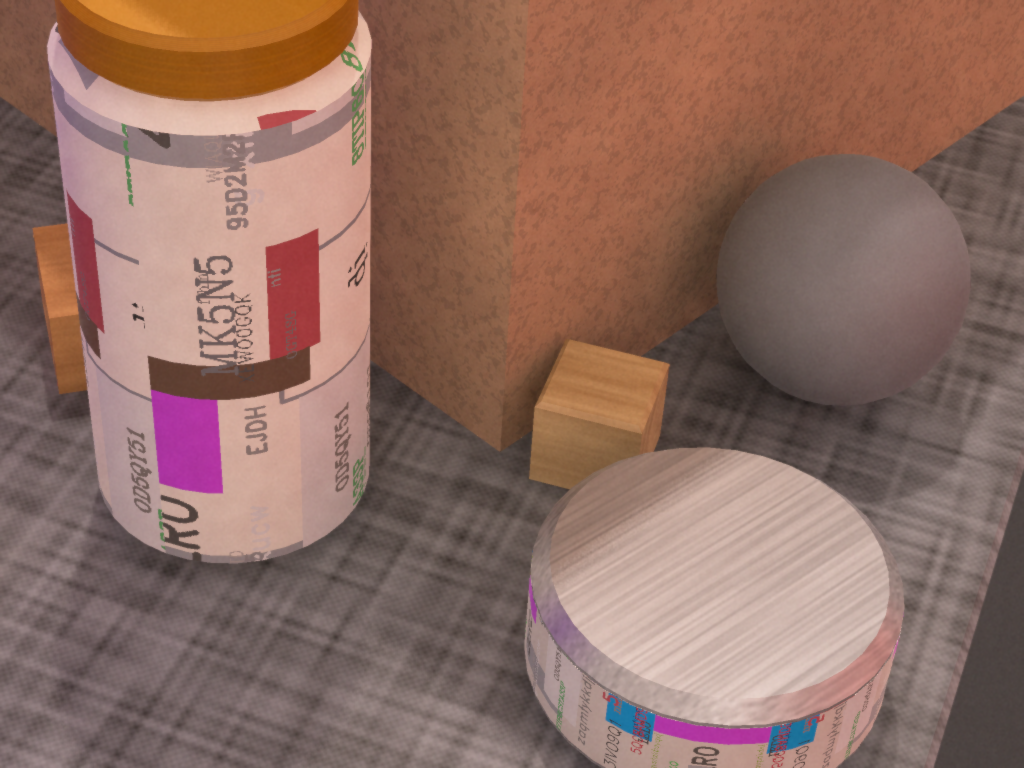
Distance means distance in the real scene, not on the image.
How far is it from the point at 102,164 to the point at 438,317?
12.7 cm

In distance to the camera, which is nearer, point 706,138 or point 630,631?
point 630,631

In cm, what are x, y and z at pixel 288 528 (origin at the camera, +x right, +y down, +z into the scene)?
(-5.4, 3.5, 49.6)

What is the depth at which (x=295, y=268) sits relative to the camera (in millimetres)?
444

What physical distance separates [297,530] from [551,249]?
0.304ft

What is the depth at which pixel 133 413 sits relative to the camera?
18.59 inches

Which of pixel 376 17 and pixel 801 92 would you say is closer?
pixel 376 17

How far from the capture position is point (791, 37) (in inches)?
21.37

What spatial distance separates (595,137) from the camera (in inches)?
19.55

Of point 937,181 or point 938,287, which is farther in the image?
point 937,181

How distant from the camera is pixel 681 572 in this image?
0.464 metres

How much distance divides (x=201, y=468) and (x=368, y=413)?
49mm

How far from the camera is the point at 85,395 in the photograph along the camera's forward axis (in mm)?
548

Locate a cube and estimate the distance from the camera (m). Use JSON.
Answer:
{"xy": [595, 412], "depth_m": 0.512}

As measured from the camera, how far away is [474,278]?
51.2 centimetres

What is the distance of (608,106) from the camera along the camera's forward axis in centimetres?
49.4

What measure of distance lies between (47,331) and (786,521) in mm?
216

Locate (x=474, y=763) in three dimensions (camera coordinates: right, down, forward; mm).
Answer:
(-8, 86, 465)
